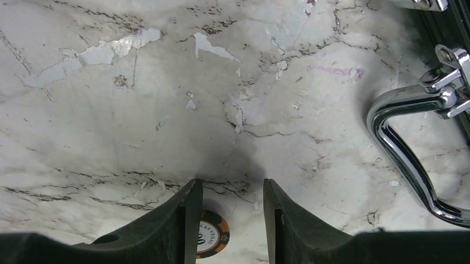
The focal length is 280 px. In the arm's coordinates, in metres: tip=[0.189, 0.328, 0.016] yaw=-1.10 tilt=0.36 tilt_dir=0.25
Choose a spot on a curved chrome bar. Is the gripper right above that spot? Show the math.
Curved chrome bar: pixel (405, 101)
Where the gripper would land: (233, 179)
Offset right in the image ≈ 0.069 m
Offset up in the image ≈ 0.051 m
Image right, in the arm's axes = (cos(yaw), sin(yaw)) = (cos(-1.10), sin(-1.10)) = (0.454, -0.891)
Image up, in the arm's axes = (-sin(yaw), cos(yaw)) = (0.891, 0.454)
Move = offset right × image right + offset up × image up = 0.069 × (0.454, -0.891) + 0.051 × (0.891, 0.454) = (0.077, -0.038) m
Goal = tip + move = (0.189, 0.328) + (0.077, -0.038) = (0.266, 0.290) m
Distance to move = √(0.077² + (-0.038)²) = 0.086 m
Lined up (within 0.02 m)? 0.086 ≥ 0.02, so no
